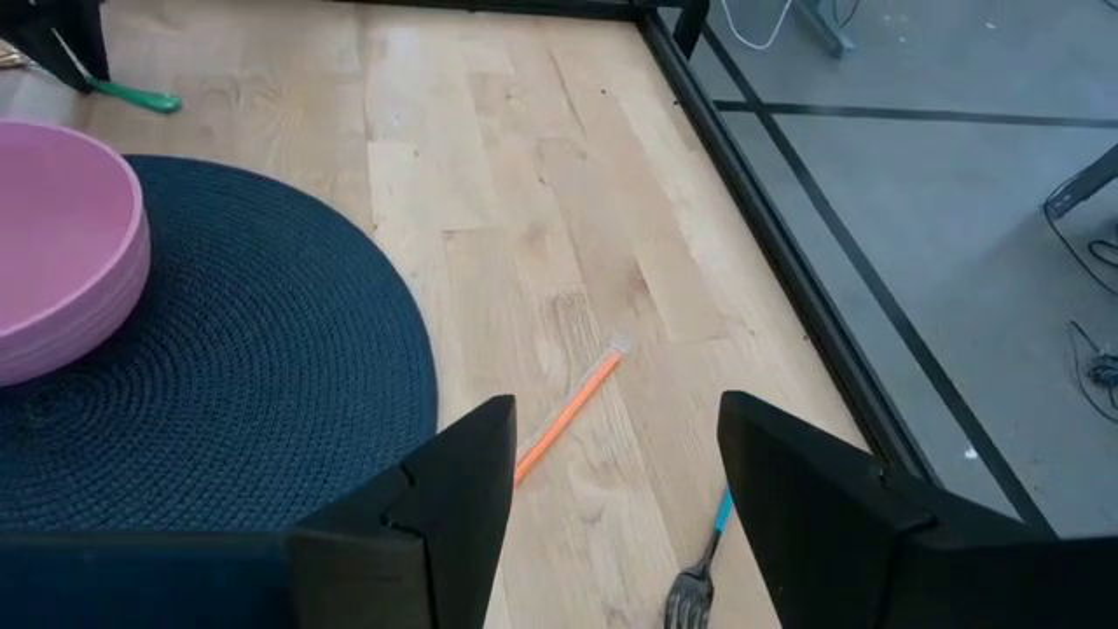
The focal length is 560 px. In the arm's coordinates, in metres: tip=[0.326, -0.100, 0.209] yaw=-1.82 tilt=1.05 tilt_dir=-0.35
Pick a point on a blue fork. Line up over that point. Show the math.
Blue fork: pixel (701, 570)
Where the gripper would land: (505, 626)
Error right in the picture ~ 0.105 m
Error up in the picture ~ 0.031 m
Picture right, in the arm's axes = (cos(yaw), sin(yaw)) = (cos(-1.82), sin(-1.82)) = (-0.247, -0.969)
Picture up, in the arm's axes = (-sin(yaw), cos(yaw)) = (0.969, -0.247)
Move = error right * picture right + error up * picture up = 0.105 * (-0.247, -0.969) + 0.031 * (0.969, -0.247) = (0.004, -0.109) m
Goal = tip + move = (0.326, -0.100) + (0.004, -0.109) = (0.330, -0.209) m
Distance to move = sqrt(0.004**2 + (-0.109)**2) = 0.109 m
Lined up already (within 0.02 m)? 0.109 >= 0.02, so no
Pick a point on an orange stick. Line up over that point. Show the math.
Orange stick: pixel (568, 416)
Where the gripper would land: (505, 626)
Error right in the picture ~ 0.031 m
Error up in the picture ~ 0.114 m
Picture right, in the arm's axes = (cos(yaw), sin(yaw)) = (cos(-1.82), sin(-1.82)) = (-0.247, -0.969)
Picture up, in the arm's axes = (-sin(yaw), cos(yaw)) = (0.969, -0.247)
Move = error right * picture right + error up * picture up = 0.031 * (-0.247, -0.969) + 0.114 * (0.969, -0.247) = (0.103, -0.058) m
Goal = tip + move = (0.326, -0.100) + (0.103, -0.058) = (0.429, -0.158) m
Distance to move = sqrt(0.103**2 + (-0.058)**2) = 0.118 m
Lined up already (within 0.02 m)? 0.118 >= 0.02, so no
